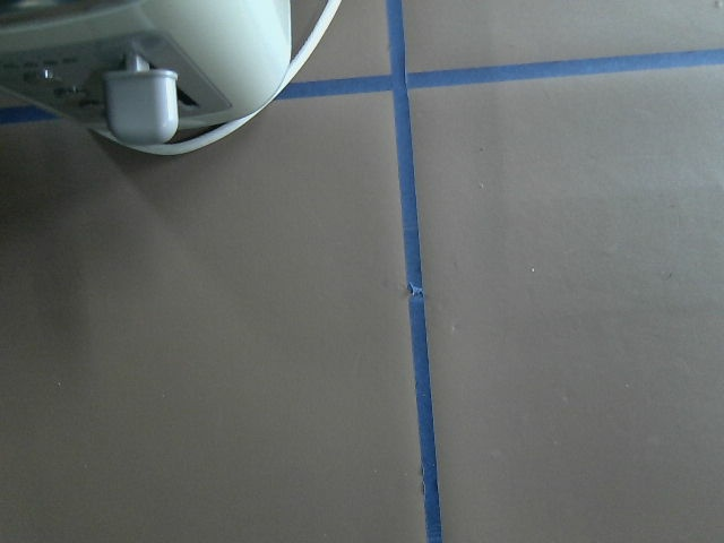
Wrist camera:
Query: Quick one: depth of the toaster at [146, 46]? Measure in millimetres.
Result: 187mm.
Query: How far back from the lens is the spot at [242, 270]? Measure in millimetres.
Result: 330mm.
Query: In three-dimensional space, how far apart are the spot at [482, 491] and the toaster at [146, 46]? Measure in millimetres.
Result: 307mm.
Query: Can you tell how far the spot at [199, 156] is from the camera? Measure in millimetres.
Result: 326mm.
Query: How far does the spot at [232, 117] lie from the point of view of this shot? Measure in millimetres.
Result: 296mm.
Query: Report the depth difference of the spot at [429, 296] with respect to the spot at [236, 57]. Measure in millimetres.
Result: 102mm.
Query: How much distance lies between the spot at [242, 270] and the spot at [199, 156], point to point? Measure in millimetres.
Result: 75mm.
